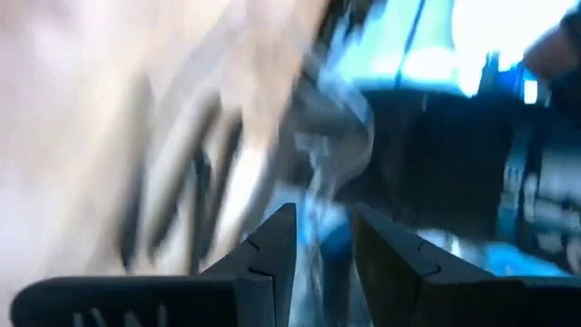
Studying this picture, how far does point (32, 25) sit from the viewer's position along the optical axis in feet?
0.536

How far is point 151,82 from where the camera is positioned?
0.214m

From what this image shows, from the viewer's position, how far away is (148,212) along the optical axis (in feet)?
0.752

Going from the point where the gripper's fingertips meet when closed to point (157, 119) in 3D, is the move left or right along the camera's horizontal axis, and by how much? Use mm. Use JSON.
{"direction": "left", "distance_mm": 113}

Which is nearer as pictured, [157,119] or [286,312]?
[286,312]

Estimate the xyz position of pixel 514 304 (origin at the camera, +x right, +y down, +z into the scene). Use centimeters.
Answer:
(2.7, 1.7, 3.5)

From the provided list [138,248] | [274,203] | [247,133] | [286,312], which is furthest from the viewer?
[274,203]

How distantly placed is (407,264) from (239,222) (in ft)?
0.842

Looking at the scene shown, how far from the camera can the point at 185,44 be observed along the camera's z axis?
0.745 ft

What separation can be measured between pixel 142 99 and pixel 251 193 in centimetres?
13.8

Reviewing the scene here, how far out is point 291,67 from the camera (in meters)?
0.316

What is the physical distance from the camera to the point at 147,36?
20.7cm

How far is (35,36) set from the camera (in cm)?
16.5

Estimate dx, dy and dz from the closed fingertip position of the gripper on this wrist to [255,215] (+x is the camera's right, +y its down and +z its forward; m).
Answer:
(-0.051, 0.034, 0.207)

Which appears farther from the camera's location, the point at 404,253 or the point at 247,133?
the point at 247,133

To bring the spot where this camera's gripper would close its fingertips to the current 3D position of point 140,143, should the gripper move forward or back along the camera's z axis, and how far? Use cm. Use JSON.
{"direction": "forward", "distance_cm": 10.7}

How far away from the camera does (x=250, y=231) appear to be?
1.037 feet

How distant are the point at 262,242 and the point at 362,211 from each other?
3.8 centimetres

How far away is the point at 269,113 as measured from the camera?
0.305 metres

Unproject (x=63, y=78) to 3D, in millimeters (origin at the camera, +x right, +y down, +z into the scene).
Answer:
(-140, -54, 177)

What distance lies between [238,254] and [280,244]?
0.011 m

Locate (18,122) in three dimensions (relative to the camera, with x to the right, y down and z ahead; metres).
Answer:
(-0.157, -0.025, 0.167)

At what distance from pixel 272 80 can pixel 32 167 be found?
0.205 metres

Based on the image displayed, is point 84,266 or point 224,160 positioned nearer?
point 84,266

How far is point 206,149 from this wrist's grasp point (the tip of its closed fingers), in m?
0.174

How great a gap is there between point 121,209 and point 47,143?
63 mm

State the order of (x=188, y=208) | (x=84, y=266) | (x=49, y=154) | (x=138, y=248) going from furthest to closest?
(x=188, y=208) > (x=138, y=248) > (x=84, y=266) > (x=49, y=154)
